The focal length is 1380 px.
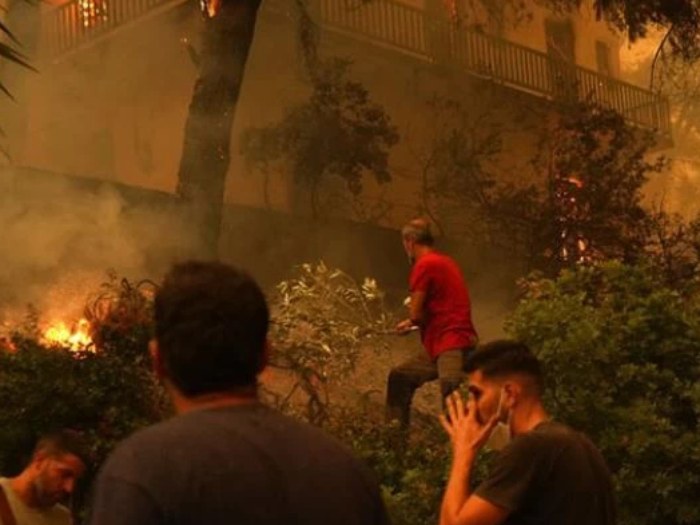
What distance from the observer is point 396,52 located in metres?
21.3

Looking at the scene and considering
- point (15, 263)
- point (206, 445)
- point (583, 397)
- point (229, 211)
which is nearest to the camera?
point (206, 445)

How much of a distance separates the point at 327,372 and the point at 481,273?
9.47 m

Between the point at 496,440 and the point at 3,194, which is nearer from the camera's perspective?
the point at 496,440

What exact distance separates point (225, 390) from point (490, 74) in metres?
19.6

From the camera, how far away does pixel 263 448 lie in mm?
2429

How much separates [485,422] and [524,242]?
592 inches

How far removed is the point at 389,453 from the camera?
27.9ft

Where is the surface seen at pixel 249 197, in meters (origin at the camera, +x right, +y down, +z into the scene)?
(-1.47, -0.96, 20.09)

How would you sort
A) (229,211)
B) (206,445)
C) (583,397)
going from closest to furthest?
1. (206,445)
2. (583,397)
3. (229,211)

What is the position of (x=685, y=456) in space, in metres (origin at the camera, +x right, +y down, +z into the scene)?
(1.89, 1.09, 7.80)

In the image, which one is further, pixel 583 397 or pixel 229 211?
pixel 229 211

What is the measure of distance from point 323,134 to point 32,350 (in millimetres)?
10396

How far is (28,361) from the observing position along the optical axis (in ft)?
27.4

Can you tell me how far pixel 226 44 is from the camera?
15329 millimetres

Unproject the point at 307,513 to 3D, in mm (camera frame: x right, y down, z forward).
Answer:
(-74, 439, 2432)

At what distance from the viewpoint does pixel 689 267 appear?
1287 cm

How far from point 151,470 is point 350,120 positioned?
16.6m

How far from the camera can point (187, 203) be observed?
51.5 feet

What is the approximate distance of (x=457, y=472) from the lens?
13.0ft

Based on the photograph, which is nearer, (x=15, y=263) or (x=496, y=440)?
(x=496, y=440)

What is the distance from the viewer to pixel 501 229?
1922 cm

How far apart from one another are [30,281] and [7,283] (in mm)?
221
